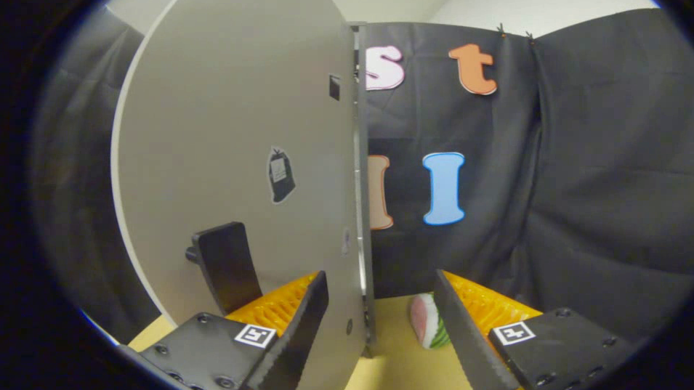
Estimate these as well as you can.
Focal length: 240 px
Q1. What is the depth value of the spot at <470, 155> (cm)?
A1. ~75.8 centimetres

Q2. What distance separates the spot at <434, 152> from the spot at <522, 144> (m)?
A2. ~0.361 metres

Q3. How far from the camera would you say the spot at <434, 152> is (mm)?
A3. ~771 millimetres

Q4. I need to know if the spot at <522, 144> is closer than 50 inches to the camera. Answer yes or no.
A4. Yes

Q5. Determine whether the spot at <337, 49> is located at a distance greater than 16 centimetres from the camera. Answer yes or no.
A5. Yes

